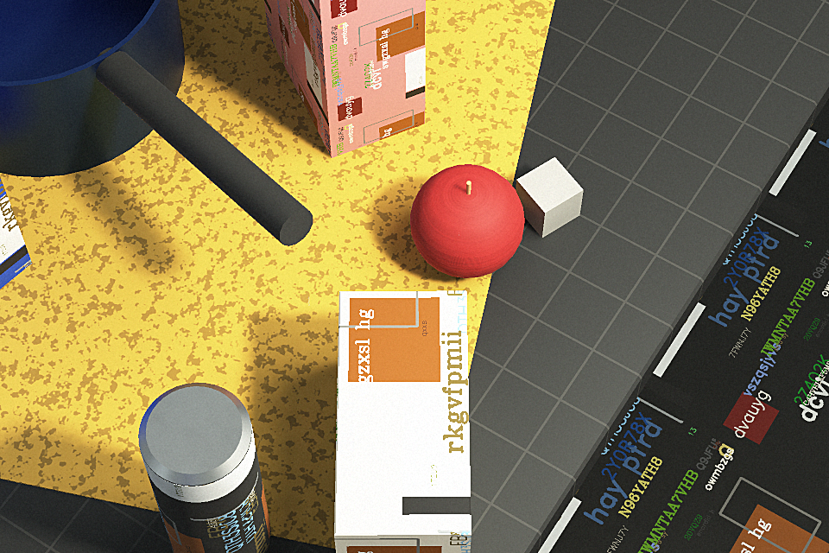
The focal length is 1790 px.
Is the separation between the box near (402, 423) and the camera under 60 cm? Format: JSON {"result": false}
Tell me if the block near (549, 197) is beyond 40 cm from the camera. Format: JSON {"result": true}
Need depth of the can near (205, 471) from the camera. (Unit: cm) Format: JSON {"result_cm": 82.5}
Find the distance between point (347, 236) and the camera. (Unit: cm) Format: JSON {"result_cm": 104.5}
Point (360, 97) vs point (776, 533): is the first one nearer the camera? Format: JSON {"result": true}
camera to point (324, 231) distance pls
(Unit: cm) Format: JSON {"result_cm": 104.7}
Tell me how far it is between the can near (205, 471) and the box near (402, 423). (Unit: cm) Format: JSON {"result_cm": 11.7}
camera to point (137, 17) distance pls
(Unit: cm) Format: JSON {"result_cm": 112.0}
